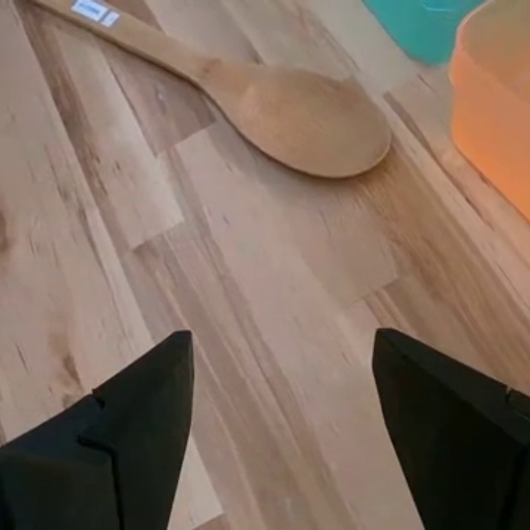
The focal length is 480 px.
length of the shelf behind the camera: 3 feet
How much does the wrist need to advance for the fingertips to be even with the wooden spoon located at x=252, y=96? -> Around 20.0cm to go.
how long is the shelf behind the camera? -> the shelf is 3 feet long.
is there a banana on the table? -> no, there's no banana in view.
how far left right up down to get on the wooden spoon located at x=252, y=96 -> Jog 0.8cm left and 5.1cm up.
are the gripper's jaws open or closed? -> open, with nothing between them
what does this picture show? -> a wooden spoon lies on a wood-plank surface near an orange and a teal plastic item, with two black gripper jaws at the bottom.
